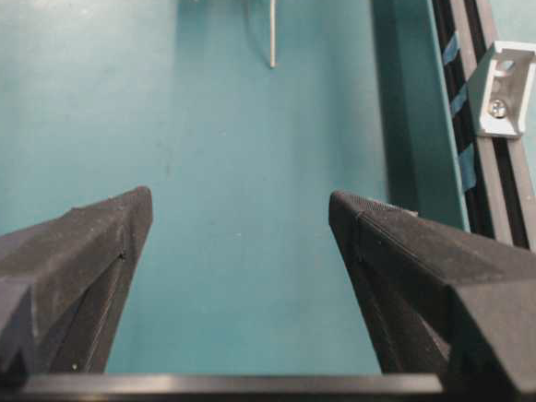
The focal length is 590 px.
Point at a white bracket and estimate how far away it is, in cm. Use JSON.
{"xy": [504, 88], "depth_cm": 24.8}
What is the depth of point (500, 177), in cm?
23.6
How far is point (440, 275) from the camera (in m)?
0.096
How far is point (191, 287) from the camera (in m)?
0.243
